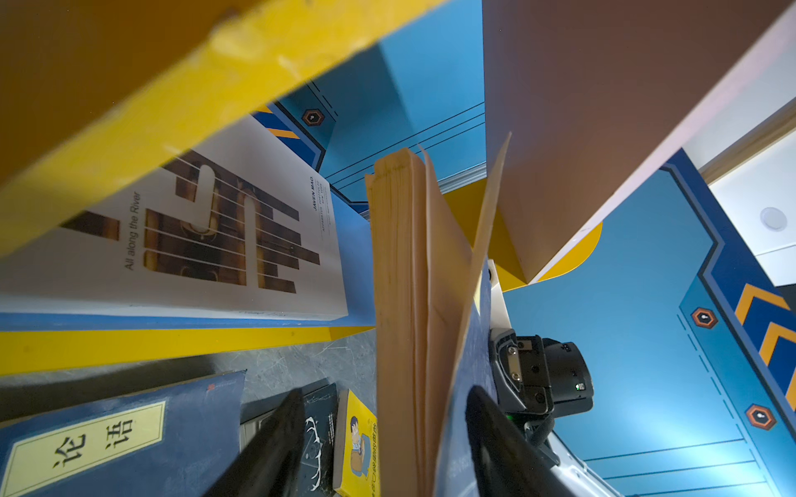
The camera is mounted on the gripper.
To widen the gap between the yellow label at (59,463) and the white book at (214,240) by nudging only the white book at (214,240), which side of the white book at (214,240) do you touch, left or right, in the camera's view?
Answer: left
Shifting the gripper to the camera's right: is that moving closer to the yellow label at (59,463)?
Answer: no
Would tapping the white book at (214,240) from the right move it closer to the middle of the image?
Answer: no
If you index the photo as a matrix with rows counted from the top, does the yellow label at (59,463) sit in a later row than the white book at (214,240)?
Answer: yes
